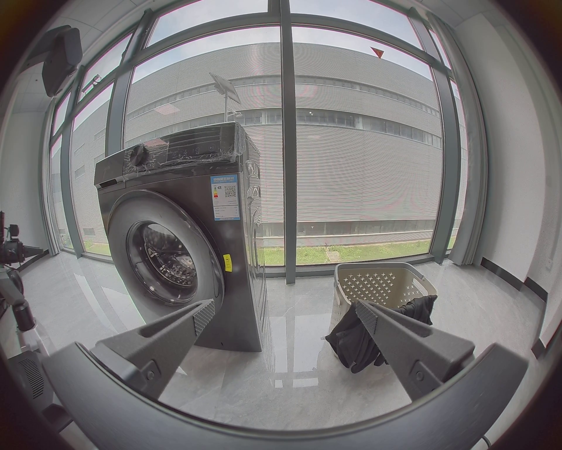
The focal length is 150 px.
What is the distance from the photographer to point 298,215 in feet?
3.482

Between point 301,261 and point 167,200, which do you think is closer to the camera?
point 167,200

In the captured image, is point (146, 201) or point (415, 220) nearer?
point (146, 201)

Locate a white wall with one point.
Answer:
(515, 175)

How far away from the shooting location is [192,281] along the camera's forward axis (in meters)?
0.513

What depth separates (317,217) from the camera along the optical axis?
1.068 meters

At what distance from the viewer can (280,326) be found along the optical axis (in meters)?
0.692

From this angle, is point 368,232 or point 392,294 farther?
point 368,232

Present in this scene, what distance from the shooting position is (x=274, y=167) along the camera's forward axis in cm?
95.1

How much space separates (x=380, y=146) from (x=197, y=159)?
46.51 inches

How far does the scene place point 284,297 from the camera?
911mm

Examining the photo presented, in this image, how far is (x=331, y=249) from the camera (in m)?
1.144

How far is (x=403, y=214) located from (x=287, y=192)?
1.020 metres

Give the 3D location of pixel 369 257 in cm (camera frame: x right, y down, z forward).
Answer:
(76.0, 28.0, 117.9)

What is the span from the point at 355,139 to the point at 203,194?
1.039 metres

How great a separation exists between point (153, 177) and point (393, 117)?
4.833ft

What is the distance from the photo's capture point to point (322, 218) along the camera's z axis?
107.1 centimetres

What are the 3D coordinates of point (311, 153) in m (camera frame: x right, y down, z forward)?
(0.199, -0.471, 0.941)
